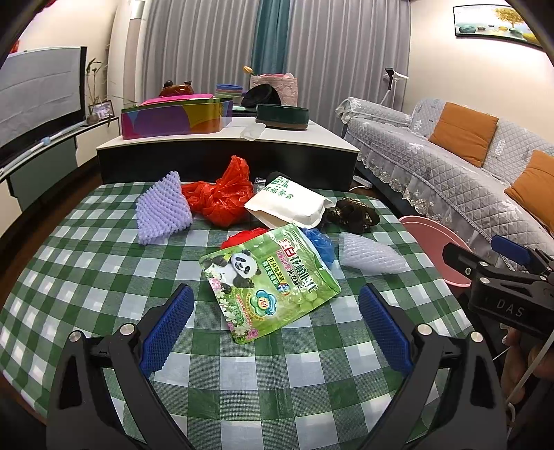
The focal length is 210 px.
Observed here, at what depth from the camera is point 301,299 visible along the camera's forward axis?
0.685 feet

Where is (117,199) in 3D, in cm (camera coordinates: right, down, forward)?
(-33.0, -5.4, 34.8)

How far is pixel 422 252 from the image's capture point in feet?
0.985

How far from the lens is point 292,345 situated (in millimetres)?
173

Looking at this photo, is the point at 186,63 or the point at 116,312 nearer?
the point at 116,312

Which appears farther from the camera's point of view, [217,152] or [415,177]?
[415,177]

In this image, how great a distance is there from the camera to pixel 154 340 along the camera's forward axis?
0.062 meters

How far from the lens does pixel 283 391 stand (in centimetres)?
13.6

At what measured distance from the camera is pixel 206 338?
6.69 inches

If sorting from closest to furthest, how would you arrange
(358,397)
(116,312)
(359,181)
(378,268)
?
(358,397) → (116,312) → (378,268) → (359,181)

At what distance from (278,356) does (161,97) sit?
0.637m

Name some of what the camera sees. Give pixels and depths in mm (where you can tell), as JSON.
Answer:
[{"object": "TV", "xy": [38, 93]}, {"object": "colourful box", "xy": [172, 119], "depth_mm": 365}, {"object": "green-checked table", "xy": [104, 277], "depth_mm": 198}, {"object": "red plastic bag", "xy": [222, 197], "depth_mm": 295}, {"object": "white foam net", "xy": [372, 255]}, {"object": "dark floral cloth", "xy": [353, 213], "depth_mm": 314}]

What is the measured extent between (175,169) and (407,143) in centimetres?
104.4

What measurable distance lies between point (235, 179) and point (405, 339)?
277 mm

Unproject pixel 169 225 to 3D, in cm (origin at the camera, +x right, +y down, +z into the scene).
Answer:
(-15.0, 0.0, 27.2)

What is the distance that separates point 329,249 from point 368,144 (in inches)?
50.78

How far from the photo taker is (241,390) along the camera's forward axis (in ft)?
0.437

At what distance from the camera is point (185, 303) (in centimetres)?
9.6
